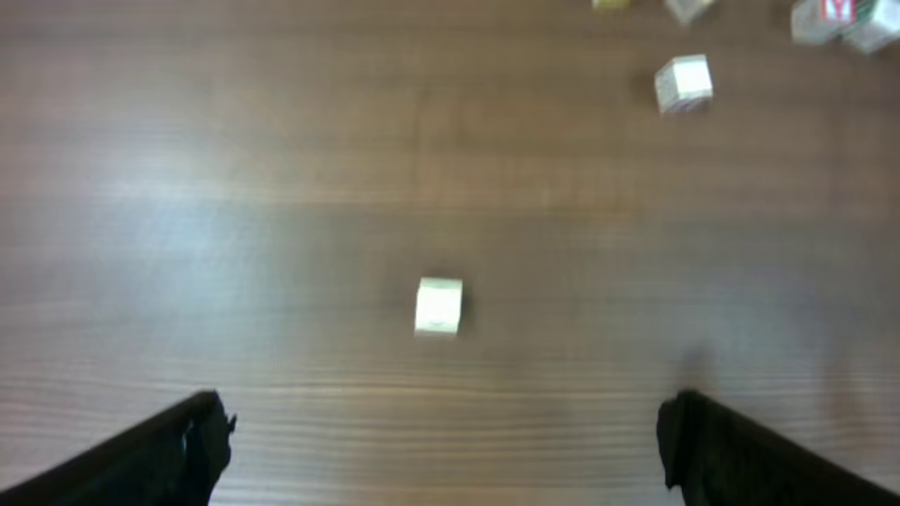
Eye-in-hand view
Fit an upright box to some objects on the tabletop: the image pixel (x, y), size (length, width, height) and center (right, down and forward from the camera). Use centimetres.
- white cube: [439, 300], [4.6, 3.2, 2.7], [-0.9, 4.1, 34.3] cm
- white cube: [685, 83], [6.6, 4.6, 3.1], [19.9, -15.2, 38.8] cm

